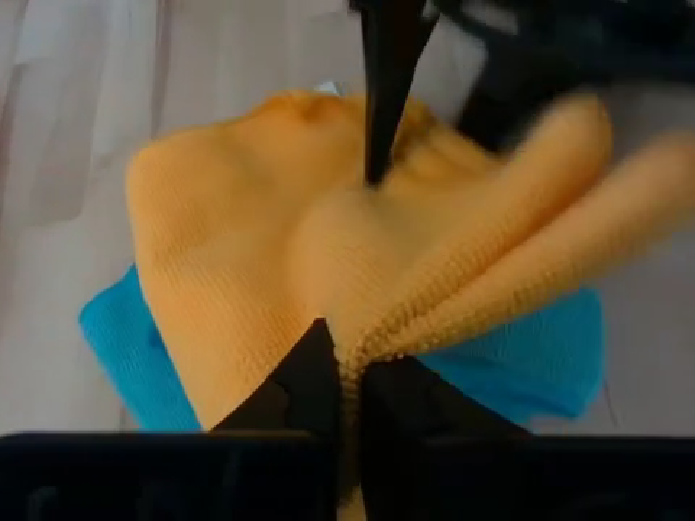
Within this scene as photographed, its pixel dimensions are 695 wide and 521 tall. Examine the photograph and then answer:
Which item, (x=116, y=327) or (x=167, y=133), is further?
(x=167, y=133)

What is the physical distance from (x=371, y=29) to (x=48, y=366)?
9.41 inches

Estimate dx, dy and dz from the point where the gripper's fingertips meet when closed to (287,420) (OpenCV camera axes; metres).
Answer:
(-0.008, 0.001, -0.049)

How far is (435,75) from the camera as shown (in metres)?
0.253

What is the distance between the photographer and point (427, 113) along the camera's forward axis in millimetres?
215

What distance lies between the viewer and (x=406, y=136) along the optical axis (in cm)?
20.7

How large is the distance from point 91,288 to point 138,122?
0.113 m

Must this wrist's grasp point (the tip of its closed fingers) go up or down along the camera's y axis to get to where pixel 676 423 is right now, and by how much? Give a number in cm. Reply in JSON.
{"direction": "down", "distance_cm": 3.9}

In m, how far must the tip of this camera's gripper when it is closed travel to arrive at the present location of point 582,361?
0.115

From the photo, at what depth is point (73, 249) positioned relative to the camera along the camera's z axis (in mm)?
272

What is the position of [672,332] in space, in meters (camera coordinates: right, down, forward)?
(0.124, 0.028, 0.190)

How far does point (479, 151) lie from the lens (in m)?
0.199

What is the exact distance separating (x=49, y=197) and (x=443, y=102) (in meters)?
0.252

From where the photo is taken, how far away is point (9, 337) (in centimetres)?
26.0

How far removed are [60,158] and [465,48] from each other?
0.868 ft

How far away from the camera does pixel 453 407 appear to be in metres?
0.066

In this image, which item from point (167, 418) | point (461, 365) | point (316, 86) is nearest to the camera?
point (461, 365)

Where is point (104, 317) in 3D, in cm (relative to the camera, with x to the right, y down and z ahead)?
(-12.6, 3.0, 23.1)

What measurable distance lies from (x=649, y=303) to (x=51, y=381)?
0.290 meters

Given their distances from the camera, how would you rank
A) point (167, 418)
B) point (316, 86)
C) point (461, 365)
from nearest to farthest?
point (461, 365) < point (167, 418) < point (316, 86)

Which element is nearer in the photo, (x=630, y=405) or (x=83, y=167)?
(x=630, y=405)

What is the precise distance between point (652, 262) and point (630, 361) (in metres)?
0.042

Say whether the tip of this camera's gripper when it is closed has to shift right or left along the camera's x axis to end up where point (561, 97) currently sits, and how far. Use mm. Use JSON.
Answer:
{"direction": "right", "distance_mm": 81}

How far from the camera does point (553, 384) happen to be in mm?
179

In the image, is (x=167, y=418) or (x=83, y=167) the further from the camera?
(x=83, y=167)

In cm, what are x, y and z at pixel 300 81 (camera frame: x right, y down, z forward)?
(-2.8, -10.5, 27.4)

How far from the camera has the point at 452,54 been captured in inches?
10.04
